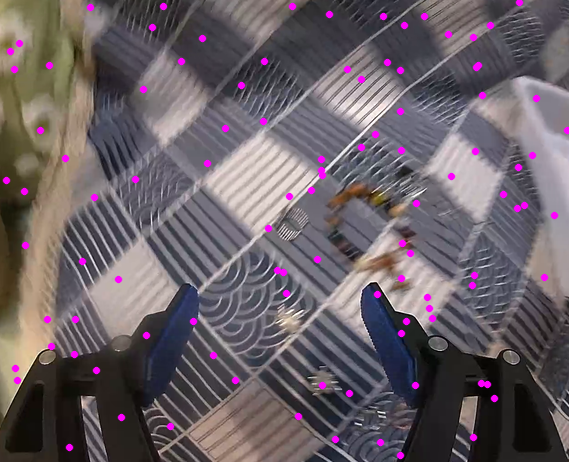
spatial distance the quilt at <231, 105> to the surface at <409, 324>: 26.8 cm.
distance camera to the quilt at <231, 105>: 27.2 cm.
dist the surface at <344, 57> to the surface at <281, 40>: 6.8 cm.
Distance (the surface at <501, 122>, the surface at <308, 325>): 33.5 cm.
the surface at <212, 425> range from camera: 16.4 cm.
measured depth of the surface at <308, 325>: 19.3 cm.
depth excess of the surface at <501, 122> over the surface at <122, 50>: 5.3 cm.
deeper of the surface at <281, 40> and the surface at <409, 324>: The surface at <281, 40>.
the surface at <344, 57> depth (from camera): 24.3 cm.
